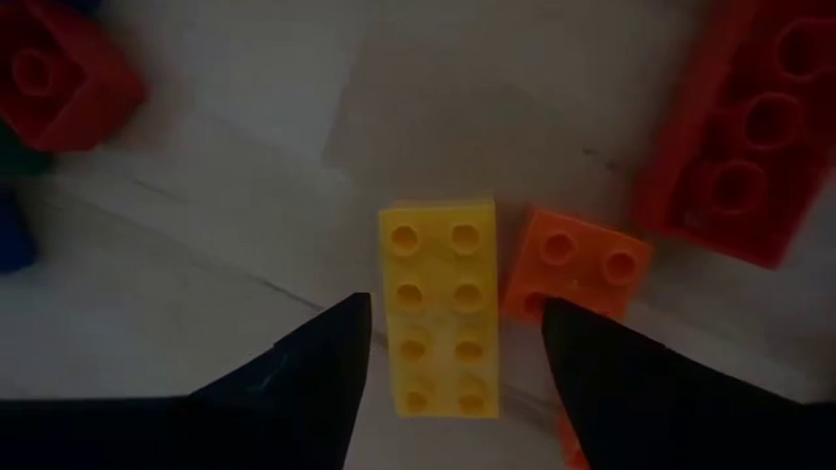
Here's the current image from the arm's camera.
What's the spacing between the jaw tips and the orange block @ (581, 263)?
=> 34 millimetres.
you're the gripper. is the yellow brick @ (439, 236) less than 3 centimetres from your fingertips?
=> Yes.
